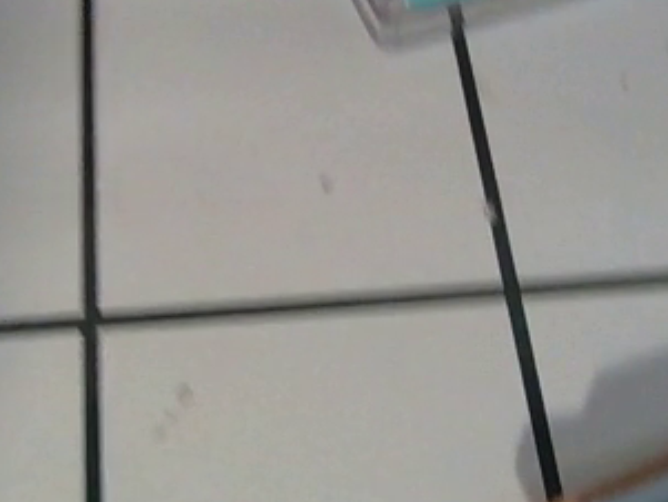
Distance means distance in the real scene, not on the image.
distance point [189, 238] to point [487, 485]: 88 millimetres.
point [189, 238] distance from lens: 208 millimetres.
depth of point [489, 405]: 204 millimetres.
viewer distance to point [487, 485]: 197 millimetres.
